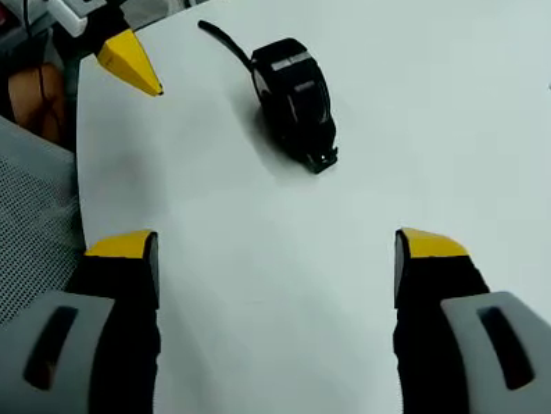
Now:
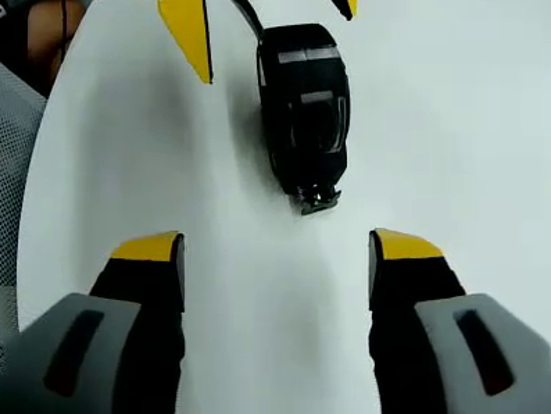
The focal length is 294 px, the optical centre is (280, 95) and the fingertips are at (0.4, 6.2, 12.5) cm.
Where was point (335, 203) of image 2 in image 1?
[336, 158]
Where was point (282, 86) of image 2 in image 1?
[279, 85]
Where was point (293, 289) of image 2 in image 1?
[316, 233]
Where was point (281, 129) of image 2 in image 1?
[283, 115]
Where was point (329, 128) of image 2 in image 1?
[318, 105]
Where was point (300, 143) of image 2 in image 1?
[301, 119]
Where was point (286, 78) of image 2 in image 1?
[281, 79]
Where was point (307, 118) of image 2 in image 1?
[303, 101]
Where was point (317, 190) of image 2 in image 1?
[320, 153]
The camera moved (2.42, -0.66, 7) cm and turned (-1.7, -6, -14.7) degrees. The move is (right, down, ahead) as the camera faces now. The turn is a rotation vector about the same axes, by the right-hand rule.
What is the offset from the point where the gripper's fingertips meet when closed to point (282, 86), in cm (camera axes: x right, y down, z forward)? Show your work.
In image 1: (279, 85)
Lens distortion: small
Without the rotation = (279, 85) rotated by (1.7, 6, 14.7) degrees = (313, 80)
Parallax in x = 313 − 282 = 31 px
Pixels from centre = 313 − 280 = 33 px
Depth = (focal length × move right − pixels from centre × move ahead) / parallax = (294 × 2.42 − 33 × 7) / 31 = (711.48 − 231) / 31 = 480.48 / 31 = 15.5 cm
Right of the camera = (x − centre x) × depth / focal length = (282 − 280) × 15.5 / 294 = 0.1 cm
Down from the camera = (y − centre y) × depth / focal length = (86 − 95) × 15.5 / 294 = -0.5 cm
From the fingertips = (right, down, depth) − fingertips = (0.1, -0.5, 15.5) − (0.4, 6.2, 12.5) = (-0.3, -6.7, 3.0) cm
Would the fingertips close on that exact spot? no
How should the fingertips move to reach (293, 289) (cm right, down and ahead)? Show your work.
In image 1: (316, 233)
Lens distortion: too large to triangulate
Depth by eye ≈ 14.4 cm
Right of the camera ≈ 0.7 cm
Down from the camera ≈ 11.3 cm
From the fingertips = (right, down, depth) − fingertips = (0.7, 11.3, 14.4) − (0.4, 6.2, 12.5) = (0.3, 5.1, 1.9) cm
Would the fingertips close on that exact spot? no
